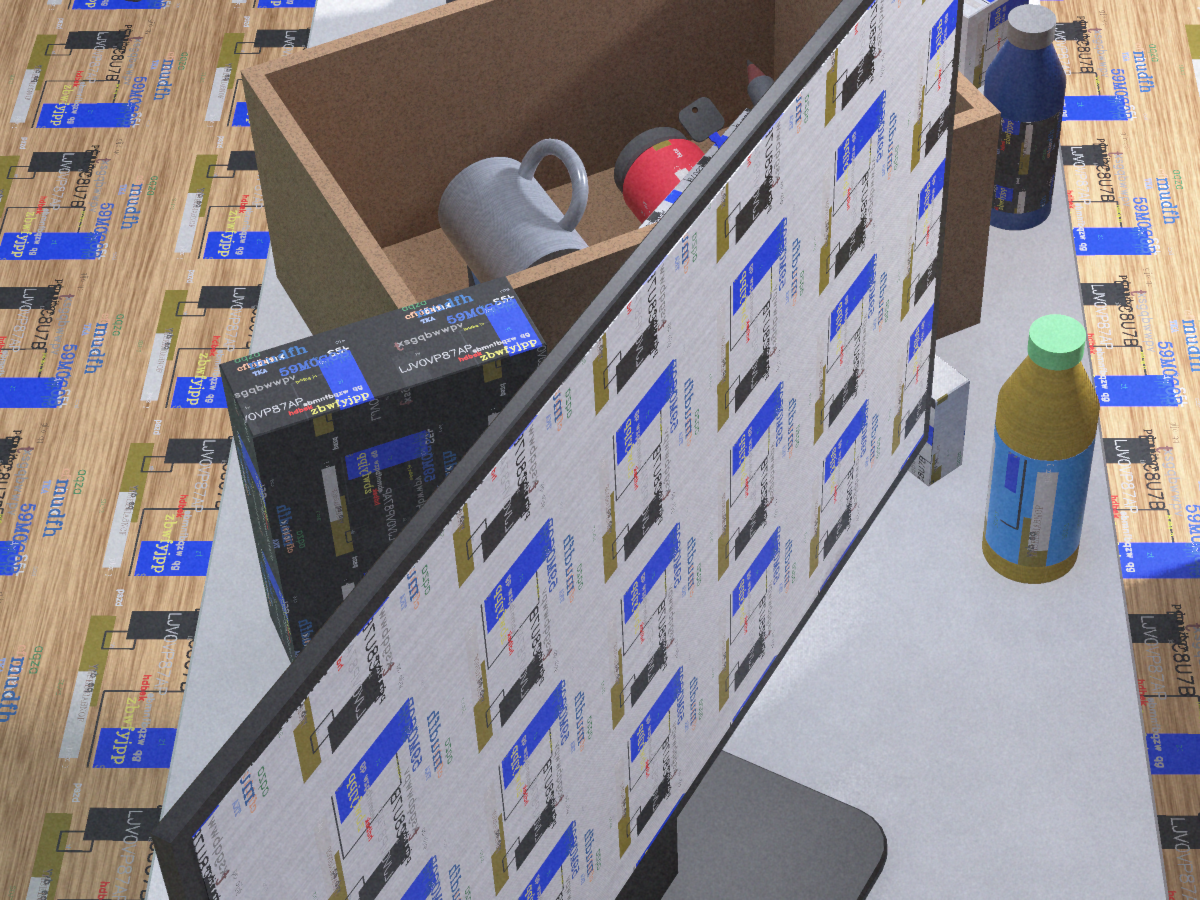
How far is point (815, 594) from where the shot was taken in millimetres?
1316

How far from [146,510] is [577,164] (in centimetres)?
103.4

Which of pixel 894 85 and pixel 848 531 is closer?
pixel 894 85

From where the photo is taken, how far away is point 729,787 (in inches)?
52.84

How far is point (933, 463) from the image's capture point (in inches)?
58.61

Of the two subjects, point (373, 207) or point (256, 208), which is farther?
point (256, 208)

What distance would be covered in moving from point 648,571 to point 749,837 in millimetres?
290

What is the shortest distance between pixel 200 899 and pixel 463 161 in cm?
90.2

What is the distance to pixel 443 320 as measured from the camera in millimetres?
1319

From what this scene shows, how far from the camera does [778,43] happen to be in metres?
1.702

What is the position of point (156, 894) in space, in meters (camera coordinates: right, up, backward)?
(-0.234, -0.234, -1.320)

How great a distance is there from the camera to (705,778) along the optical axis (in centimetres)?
134.7

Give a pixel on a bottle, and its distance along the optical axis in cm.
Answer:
[1026,118], 159.1 cm

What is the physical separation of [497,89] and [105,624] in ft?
2.982

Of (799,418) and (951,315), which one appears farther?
(951,315)

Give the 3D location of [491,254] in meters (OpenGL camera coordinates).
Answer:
(-0.066, 0.119, -1.524)

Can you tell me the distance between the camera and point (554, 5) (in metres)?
1.598

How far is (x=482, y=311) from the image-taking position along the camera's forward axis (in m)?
1.323
